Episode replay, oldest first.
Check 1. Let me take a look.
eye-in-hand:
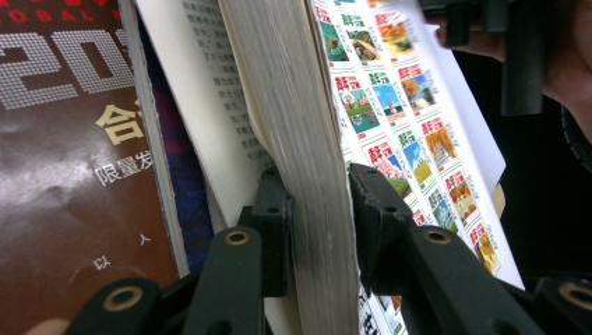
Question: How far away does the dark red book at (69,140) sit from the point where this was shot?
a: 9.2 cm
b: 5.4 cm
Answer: a

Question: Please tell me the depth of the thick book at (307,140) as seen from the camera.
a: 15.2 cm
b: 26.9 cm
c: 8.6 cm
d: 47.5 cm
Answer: c

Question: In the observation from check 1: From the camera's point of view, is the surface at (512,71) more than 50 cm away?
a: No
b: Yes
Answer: a

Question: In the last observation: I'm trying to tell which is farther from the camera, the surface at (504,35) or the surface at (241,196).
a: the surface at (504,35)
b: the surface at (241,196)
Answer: a

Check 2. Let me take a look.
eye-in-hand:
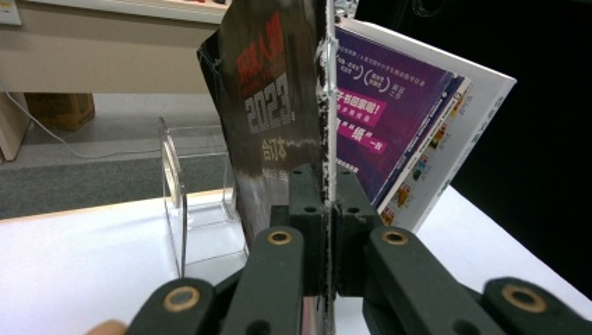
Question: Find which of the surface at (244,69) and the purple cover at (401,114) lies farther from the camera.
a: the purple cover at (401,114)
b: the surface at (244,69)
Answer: a

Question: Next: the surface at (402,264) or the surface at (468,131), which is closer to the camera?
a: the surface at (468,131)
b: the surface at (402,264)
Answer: b

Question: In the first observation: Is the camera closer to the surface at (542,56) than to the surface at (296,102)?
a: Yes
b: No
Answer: b

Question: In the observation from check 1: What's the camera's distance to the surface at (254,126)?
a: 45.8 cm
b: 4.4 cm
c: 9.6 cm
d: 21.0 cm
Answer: c

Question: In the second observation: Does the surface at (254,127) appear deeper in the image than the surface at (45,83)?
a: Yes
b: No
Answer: b

